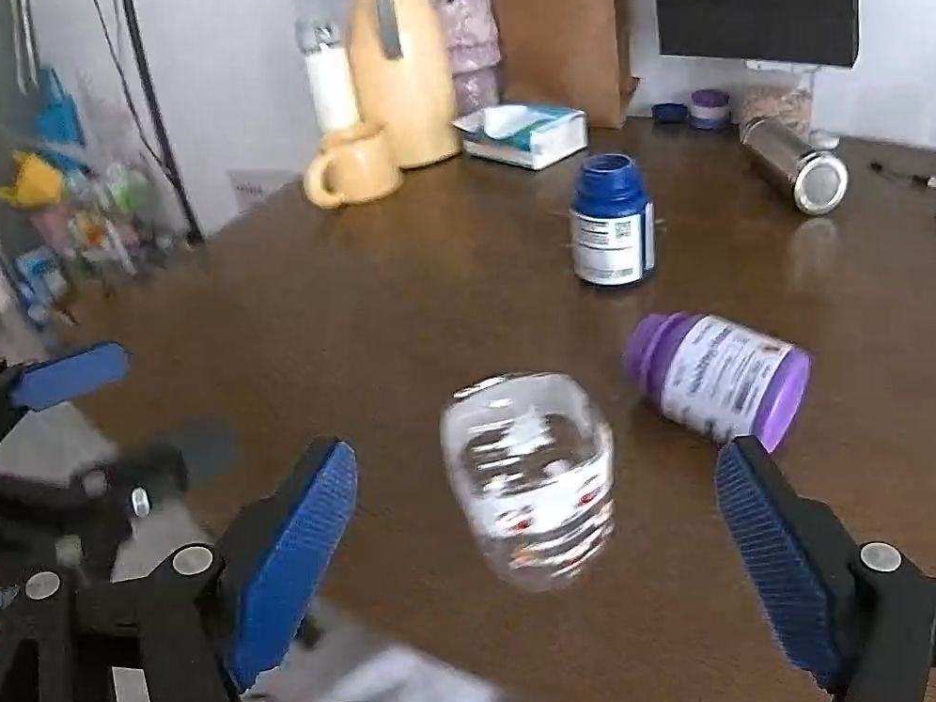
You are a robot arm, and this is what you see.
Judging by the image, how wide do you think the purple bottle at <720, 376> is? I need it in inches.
2.5 in
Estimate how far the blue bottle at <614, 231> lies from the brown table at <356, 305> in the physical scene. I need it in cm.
23.2 cm
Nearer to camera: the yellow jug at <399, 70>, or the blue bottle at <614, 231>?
the blue bottle
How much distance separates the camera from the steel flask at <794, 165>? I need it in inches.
20.9 in
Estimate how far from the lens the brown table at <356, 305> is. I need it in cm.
49.1 cm
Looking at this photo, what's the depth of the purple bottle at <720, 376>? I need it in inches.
11.4 in
